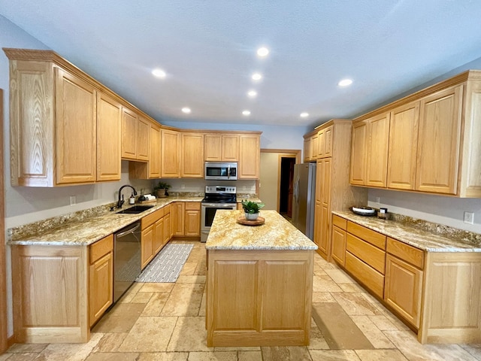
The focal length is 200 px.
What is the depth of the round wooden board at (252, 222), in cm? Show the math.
Opposite edges: (236, 221), (265, 221)
Physical span ≈ 33.0 cm
Apparent span = 265 - 236 = 29 px
Distance = focal length · physical span / apparent span = 200 · 33.0 / 29 = 227.6 cm
